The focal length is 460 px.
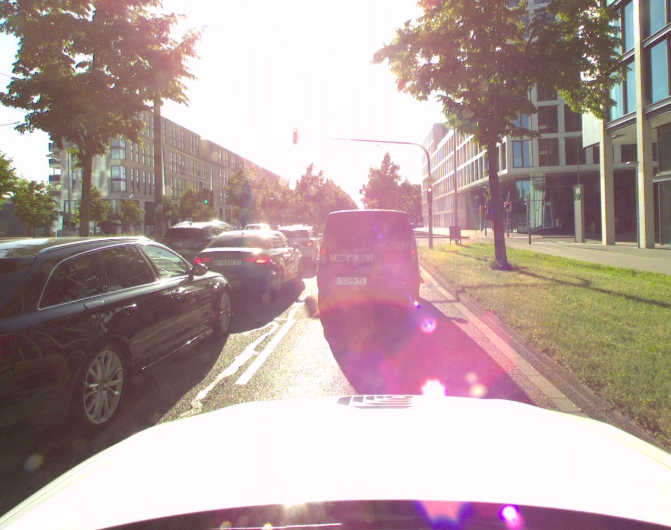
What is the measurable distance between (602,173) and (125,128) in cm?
2655

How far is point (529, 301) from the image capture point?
7.72 m

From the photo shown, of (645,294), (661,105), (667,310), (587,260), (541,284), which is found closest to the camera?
(667,310)

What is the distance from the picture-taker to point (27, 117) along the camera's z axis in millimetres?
12985

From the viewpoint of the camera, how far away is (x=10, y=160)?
25378 millimetres

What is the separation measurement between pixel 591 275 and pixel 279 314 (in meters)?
8.34

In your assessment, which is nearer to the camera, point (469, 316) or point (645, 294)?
point (469, 316)

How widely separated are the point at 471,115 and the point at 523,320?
26.7 ft

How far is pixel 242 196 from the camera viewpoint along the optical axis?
69.3m

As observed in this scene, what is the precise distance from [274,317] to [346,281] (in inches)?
51.2

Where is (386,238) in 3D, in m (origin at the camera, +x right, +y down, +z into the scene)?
(0.88, -0.44, 7.54)

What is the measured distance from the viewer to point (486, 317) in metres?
7.10

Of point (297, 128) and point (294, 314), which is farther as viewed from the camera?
point (297, 128)

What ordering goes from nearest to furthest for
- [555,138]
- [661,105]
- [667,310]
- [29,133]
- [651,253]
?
[667,310]
[29,133]
[651,253]
[661,105]
[555,138]

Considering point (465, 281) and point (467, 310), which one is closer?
point (467, 310)

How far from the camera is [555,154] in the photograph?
150ft

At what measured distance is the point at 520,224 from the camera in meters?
51.6

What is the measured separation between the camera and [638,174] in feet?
75.8

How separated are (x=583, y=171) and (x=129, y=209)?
179 feet

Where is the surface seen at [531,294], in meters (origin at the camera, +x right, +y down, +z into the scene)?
(3.72, 0.53, 8.47)

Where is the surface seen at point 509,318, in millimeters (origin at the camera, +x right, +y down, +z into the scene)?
(2561, 752, 6604)

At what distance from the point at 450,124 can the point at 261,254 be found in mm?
8800

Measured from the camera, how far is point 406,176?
68.2 metres
